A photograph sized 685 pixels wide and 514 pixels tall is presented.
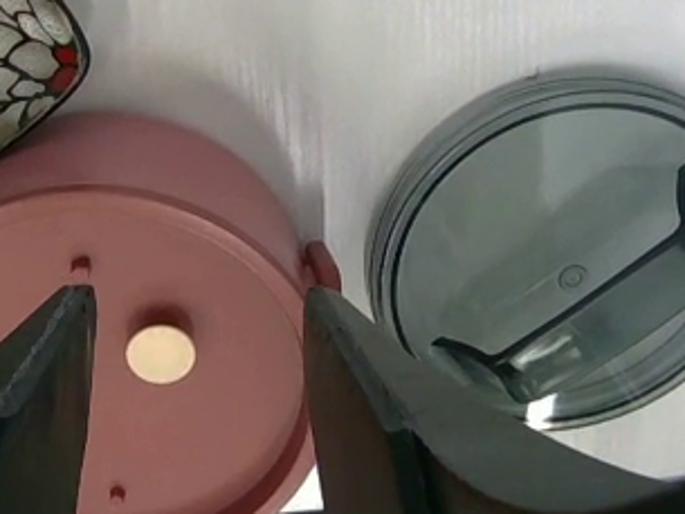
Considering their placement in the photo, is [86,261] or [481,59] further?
[481,59]

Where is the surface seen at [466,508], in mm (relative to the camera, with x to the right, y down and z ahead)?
(8, 18, 65)

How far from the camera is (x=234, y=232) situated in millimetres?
251

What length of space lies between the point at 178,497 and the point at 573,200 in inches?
6.81

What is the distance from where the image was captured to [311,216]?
1.074 feet

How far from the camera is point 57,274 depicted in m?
0.25

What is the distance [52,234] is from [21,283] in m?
0.02

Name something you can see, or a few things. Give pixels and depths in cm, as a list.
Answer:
- grey handled top lid (569, 239): 33.3 cm

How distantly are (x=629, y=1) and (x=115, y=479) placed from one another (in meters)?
0.24

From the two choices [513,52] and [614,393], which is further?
[614,393]

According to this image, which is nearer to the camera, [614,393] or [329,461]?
[329,461]

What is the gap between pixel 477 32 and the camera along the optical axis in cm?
30.4

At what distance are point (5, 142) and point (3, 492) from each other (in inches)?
8.21

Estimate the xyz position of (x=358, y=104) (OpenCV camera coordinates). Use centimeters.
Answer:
(0.5, -5.4, 31.0)

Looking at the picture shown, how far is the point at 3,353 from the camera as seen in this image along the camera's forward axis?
0.359 ft

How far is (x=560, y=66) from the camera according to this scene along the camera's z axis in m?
0.32

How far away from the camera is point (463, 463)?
80 millimetres

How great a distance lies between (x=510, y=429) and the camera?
0.09m
